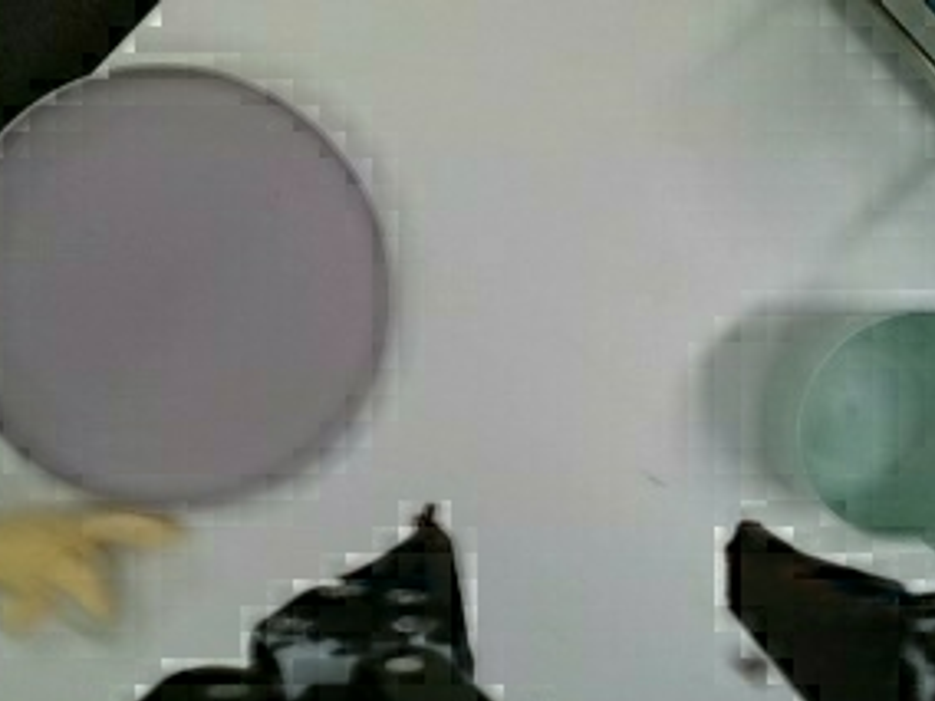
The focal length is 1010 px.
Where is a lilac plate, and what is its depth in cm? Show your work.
Pixel: (166, 281)
Opposite edges: (167, 67), (167, 505)
Apparent size = 505 - 67 = 438 px
True size ≈ 22.2 cm
Depth = focal length * true size / apparent size = 1010 * 22.2 / 438 = 51.2 cm
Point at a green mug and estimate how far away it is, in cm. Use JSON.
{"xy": [916, 422], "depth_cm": 54.9}
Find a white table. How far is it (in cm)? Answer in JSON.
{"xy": [561, 212], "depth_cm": 56.1}
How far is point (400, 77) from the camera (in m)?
0.56
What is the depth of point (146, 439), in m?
0.52
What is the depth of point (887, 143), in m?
0.57
